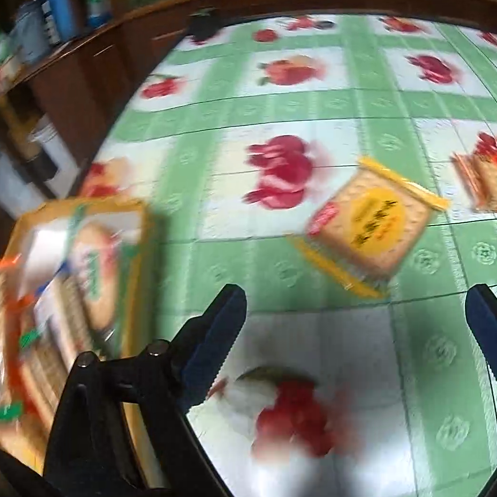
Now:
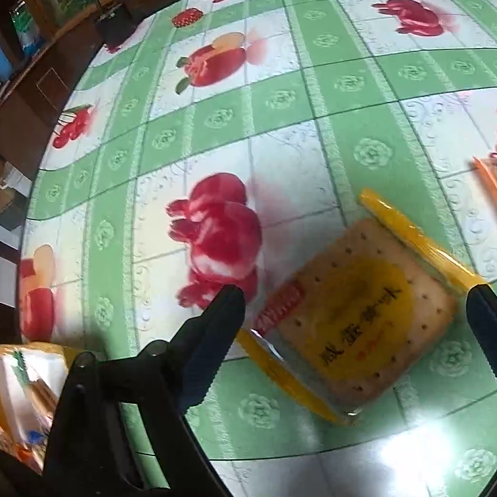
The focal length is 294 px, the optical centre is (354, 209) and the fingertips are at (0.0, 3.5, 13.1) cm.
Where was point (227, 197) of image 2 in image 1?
[293, 148]
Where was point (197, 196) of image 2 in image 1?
[273, 144]
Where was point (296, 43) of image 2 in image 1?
[350, 72]
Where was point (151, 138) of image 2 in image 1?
[237, 107]
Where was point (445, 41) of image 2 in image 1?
[452, 88]
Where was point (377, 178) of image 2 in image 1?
[390, 155]
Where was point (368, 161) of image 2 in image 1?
[386, 145]
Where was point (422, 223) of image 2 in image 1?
[414, 182]
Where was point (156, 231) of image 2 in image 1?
[234, 159]
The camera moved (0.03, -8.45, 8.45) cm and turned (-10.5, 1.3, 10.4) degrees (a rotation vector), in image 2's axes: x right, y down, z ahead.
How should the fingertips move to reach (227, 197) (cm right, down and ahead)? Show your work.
In image 1: (293, 148)
Lens distortion: small
Without the rotation = (293, 148) rotated by (10.5, -1.3, -10.4) degrees = (267, 102)
Shift in y = 102 - 197 = -95 px
Pixels from centre = 102 - 209 = -107 px
Depth = (focal length * move down - pixels from centre * move ahead) / shift = (294 * (-8.45) - (-107) * 8.45) / (-95) = (-2484.3 - (-904.15)) / (-95) = -1580.15 / (-95) = 16.6 cm
Right of the camera ~ -7.7 cm
Down from the camera ~ -0.7 cm
From the fingertips = (right, down, depth) - fingertips = (-7.7, -0.7, 16.6) - (0.0, 3.5, 13.1) = (-7.7, -4.2, 3.5) cm
If I closed now, would that point be between the fingertips? no
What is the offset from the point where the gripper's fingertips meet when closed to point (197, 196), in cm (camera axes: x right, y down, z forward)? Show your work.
In image 1: (273, 144)
Lens distortion: large, but it has little effect on this depth
Without the rotation = (273, 144) rotated by (10.5, -1.3, -10.4) degrees = (245, 102)
Shift in y = 102 - 196 = -94 px
Pixels from centre = 102 - 209 = -107 px
Depth = (focal length * move down - pixels from centre * move ahead) / shift = (294 * (-8.45) - (-107) * 8.45) / (-94) = (-2484.3 - (-904.15)) / (-94) = -1580.15 / (-94) = 16.8 cm
Right of the camera ~ -10.0 cm
Down from the camera ~ -0.8 cm
From the fingertips = (right, down, depth) - fingertips = (-10.0, -0.8, 16.8) - (0.0, 3.5, 13.1) = (-10.0, -4.3, 3.7) cm
If I closed now, would that point be between the fingertips? no
